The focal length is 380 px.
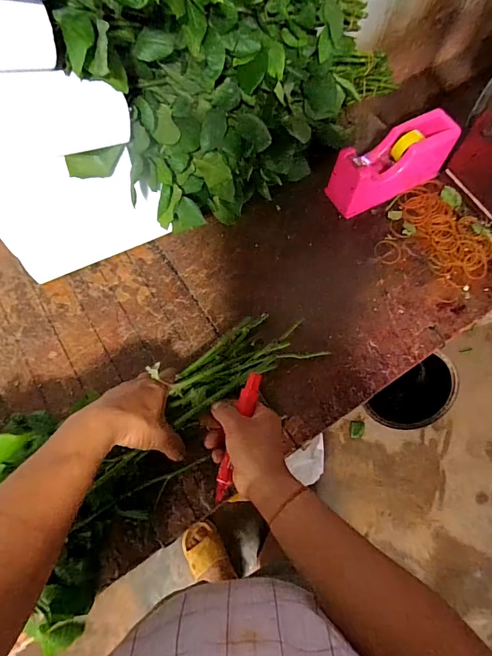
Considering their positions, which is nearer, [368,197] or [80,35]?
[80,35]

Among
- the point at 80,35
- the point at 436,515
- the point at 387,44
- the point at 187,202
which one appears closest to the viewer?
the point at 80,35

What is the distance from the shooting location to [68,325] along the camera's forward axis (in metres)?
0.56

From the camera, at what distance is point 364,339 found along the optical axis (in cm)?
55.5

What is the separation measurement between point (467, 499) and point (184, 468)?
1.11 metres

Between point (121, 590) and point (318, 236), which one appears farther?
point (121, 590)

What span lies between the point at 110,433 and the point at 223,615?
178 mm

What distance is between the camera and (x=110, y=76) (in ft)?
1.19

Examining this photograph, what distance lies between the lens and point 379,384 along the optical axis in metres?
0.53

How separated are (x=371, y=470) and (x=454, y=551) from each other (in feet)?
1.00

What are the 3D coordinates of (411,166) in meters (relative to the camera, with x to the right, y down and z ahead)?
(0.264, -0.257, 0.595)

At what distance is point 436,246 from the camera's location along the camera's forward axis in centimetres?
60.5

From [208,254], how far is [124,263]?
130 mm

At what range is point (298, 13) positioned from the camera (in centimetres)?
49.5

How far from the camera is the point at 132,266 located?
593 millimetres

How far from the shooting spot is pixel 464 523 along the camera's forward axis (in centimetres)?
117.3

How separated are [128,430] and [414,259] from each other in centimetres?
49.2

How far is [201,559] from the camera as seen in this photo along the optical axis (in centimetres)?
106.7

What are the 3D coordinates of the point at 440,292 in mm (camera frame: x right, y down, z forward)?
(302, -55, 582)

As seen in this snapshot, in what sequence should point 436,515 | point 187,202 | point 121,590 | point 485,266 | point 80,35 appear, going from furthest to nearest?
1. point 436,515
2. point 121,590
3. point 485,266
4. point 187,202
5. point 80,35

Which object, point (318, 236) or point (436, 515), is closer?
point (318, 236)

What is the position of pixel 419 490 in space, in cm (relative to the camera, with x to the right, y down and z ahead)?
(55.6, 51.8, 121.7)

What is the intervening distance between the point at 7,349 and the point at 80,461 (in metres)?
0.31
